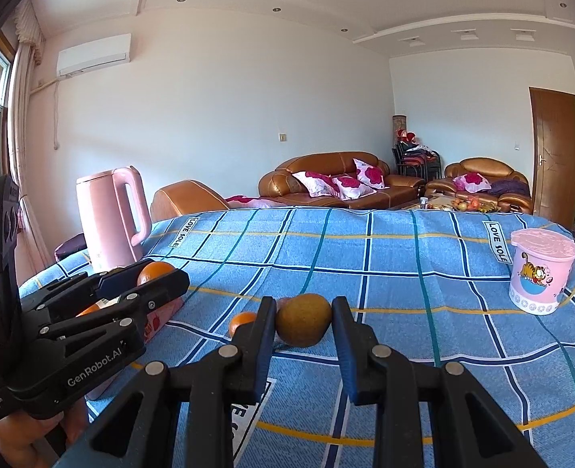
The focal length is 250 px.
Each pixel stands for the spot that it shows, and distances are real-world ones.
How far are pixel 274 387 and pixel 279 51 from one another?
10.976 ft

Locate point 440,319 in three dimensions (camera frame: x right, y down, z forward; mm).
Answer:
(161, 90, 214)

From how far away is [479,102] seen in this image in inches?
101.15

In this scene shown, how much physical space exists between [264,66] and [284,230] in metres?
2.827

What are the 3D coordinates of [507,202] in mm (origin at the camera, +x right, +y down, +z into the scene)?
(2577, -401, 2025)

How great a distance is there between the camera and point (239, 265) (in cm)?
39.8

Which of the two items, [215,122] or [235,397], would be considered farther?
[215,122]

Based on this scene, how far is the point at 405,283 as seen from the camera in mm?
292

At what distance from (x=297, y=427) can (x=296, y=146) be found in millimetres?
3053

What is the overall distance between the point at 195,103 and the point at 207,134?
362 mm

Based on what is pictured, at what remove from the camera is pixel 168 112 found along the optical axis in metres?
2.020

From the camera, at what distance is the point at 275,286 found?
1.084 ft

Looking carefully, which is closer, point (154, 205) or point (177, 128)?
point (154, 205)

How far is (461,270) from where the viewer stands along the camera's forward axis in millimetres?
291

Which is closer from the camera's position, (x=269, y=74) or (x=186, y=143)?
(x=186, y=143)

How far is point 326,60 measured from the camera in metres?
2.889

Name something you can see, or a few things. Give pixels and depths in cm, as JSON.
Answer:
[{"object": "brown fruit", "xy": [304, 319], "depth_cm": 10.7}]

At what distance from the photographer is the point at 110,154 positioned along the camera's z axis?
178.7cm
